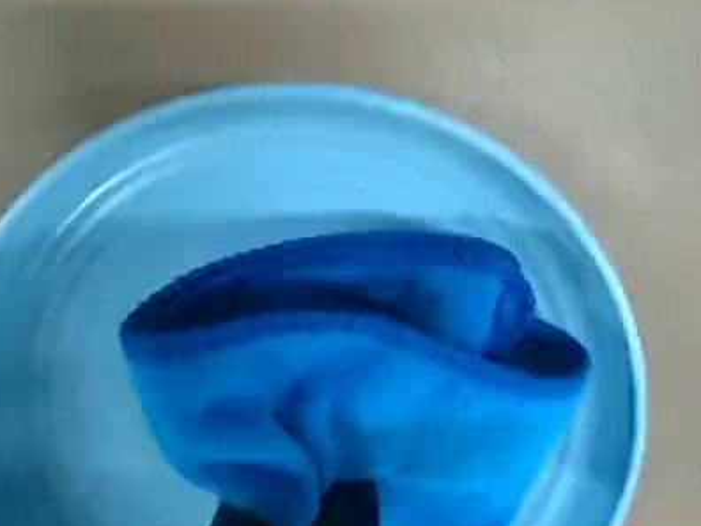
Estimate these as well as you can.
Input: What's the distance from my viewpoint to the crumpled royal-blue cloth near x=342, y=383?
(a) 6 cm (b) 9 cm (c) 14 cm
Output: (c)
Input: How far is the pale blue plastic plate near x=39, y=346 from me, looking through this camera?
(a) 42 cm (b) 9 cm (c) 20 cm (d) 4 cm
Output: (c)
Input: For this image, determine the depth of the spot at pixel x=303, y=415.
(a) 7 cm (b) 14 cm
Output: (b)
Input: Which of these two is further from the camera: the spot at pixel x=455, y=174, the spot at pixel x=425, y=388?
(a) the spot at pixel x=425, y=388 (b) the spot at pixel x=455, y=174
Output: (b)
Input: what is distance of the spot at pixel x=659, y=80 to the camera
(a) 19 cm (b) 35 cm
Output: (a)
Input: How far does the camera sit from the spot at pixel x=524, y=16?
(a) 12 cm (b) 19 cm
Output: (b)
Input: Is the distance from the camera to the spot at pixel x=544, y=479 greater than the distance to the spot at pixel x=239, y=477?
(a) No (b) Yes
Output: (b)
